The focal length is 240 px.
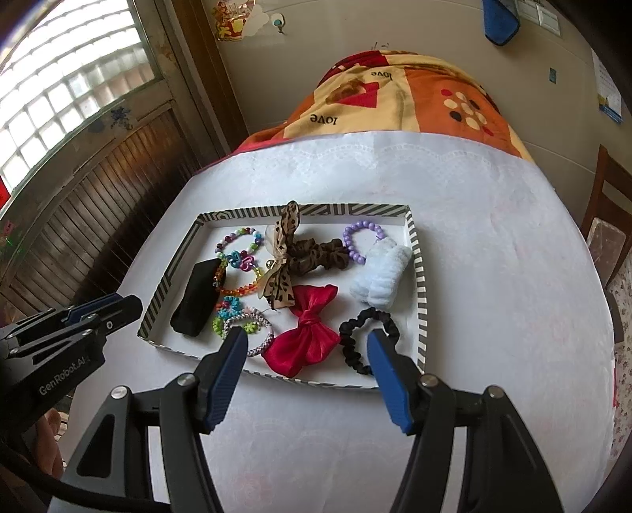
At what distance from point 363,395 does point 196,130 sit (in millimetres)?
779

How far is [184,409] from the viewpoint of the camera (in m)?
0.060

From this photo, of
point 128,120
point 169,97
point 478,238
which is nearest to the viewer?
point 478,238

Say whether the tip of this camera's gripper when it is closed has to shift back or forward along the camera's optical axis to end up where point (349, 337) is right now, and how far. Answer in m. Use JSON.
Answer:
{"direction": "forward", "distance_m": 0.101}

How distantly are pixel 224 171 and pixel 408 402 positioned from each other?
19.52 inches

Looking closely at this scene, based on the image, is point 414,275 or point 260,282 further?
point 260,282

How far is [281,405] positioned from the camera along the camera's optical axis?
21.1 centimetres

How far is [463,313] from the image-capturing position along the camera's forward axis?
0.226 metres

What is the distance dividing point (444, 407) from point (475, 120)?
1.754 feet

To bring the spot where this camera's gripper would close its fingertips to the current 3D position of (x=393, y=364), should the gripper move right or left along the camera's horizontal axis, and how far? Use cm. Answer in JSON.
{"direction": "right", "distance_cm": 3.4}

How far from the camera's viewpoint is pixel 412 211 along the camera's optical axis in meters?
0.323

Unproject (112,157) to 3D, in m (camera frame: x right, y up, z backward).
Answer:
(-0.441, 0.257, -0.377)

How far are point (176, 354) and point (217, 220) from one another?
223 millimetres

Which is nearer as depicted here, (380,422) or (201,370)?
(201,370)

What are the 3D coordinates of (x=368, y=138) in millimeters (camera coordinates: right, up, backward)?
(108, 223, -360)

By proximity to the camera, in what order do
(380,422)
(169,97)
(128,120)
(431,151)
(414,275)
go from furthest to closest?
(169,97), (128,120), (431,151), (414,275), (380,422)

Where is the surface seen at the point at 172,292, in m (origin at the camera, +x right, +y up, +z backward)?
(-0.194, -0.033, -0.316)

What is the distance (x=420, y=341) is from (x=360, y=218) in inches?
7.42

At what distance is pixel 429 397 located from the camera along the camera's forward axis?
0.215 feet

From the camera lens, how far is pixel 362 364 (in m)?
0.215

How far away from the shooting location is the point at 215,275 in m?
0.294

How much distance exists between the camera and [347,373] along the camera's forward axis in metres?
0.217

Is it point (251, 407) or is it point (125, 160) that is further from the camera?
point (125, 160)

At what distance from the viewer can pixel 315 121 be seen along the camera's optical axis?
1.357 ft

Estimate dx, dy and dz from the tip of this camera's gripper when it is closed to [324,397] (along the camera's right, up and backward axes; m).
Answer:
(0.017, -0.087, -0.080)

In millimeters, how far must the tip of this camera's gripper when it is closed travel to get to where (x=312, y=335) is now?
104

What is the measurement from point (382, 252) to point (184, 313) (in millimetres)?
237
